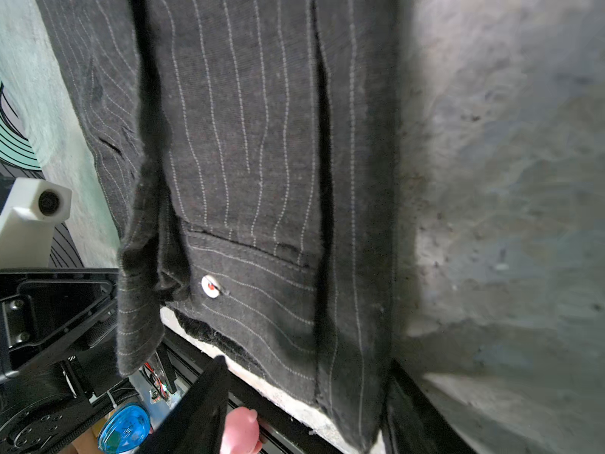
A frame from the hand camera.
Query: Point to the shirt, then give the depth in mm. Answer not visible if you can't see it.
Result: (242, 117), 78 mm
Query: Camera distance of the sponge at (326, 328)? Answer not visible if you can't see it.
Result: not visible
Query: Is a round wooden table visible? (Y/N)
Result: N.
Query: Does point (293, 195) lie farther from the camera than point (74, 280)? (Y/N)
Result: N.
